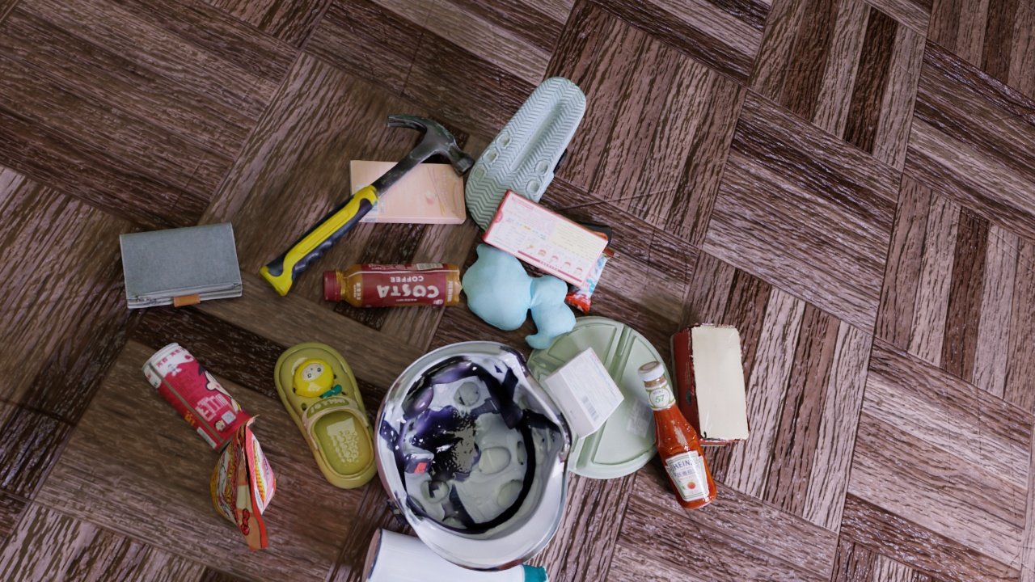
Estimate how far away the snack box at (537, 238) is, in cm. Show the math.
Edge pixels: (495, 215), (595, 264)
True span across the view ~ 15.3 cm
Apparent span = sqrt((595 - 495)**2 + (264 - 215)**2) = 111 px
Focal length ~ 740 px
Depth = focal length * true span / apparent span = 740 * 15.3 / 111 = 102.0 cm
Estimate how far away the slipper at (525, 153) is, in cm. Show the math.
Edge pixels: (581, 89), (474, 221)
True span across the view ~ 24.2 cm
Apparent span = sqrt((581 - 474)**2 + (221 - 89)**2) = 170 px
Depth = focal length * true span / apparent span = 740 * 24.2 / 170 = 105.3 cm
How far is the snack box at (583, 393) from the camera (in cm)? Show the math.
Edge pixels: (564, 364), (603, 424)
True span across the view ~ 9.1 cm
Apparent span = sqrt((603 - 564)**2 + (424 - 364)**2) = 72 px
Depth = focal length * true span / apparent span = 740 * 9.1 / 72 = 93.5 cm
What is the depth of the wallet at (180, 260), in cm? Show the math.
Edge pixels: (123, 273), (238, 261)
True span across the view ~ 14.3 cm
Apparent span = sqrt((238 - 123)**2 + (273 - 261)**2) = 116 px
Depth = focal length * true span / apparent span = 740 * 14.3 / 116 = 91.2 cm
